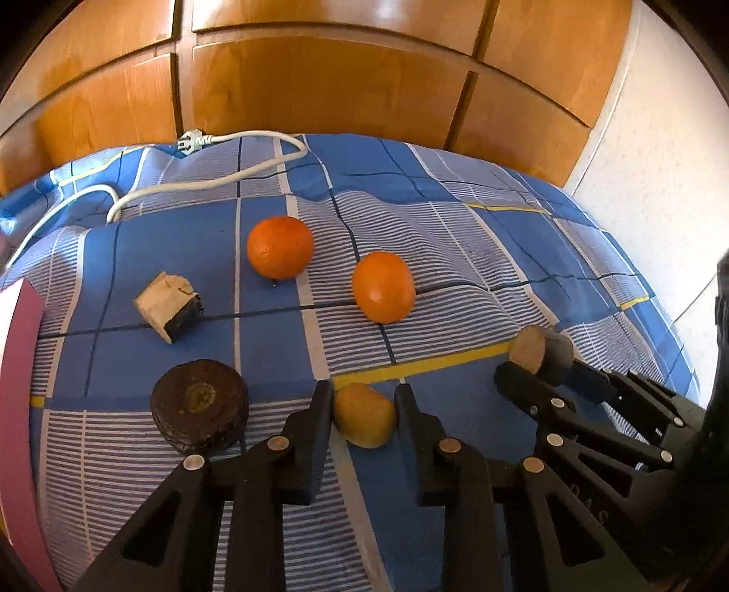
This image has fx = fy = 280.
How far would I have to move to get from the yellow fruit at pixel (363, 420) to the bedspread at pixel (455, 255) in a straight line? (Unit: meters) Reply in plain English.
In the real scene, the yellow fruit at pixel (363, 420) and the bedspread at pixel (455, 255) are separated by 0.151 meters, point to point.
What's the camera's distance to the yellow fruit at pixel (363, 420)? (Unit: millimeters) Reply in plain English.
Looking through the camera, the yellow fruit at pixel (363, 420) is about 102 millimeters away.
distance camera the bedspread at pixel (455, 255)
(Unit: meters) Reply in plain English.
The distance between the lens and the bedspread at pixel (455, 255) is 0.203 meters.
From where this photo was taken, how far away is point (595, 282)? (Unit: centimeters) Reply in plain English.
Looking through the camera, point (595, 282) is about 23.7 centimeters away.
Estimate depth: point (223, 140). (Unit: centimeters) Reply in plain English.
In this image, the depth of point (223, 140) is roughly 25.1 centimeters.
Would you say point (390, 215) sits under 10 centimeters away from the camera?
No.
